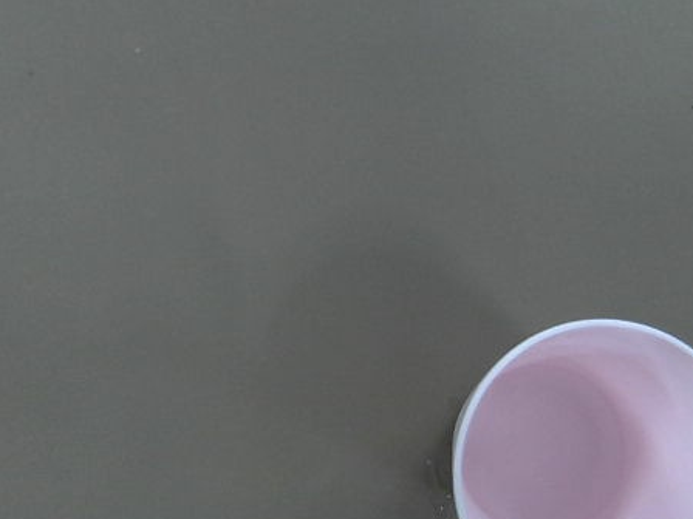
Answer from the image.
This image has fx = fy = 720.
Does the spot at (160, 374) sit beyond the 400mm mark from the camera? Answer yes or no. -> No
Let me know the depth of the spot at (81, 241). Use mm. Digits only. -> 264
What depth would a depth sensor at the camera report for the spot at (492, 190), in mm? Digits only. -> 265
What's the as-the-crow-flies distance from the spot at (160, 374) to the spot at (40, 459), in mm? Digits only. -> 49
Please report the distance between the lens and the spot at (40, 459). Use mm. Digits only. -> 253
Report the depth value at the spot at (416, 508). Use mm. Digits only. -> 248
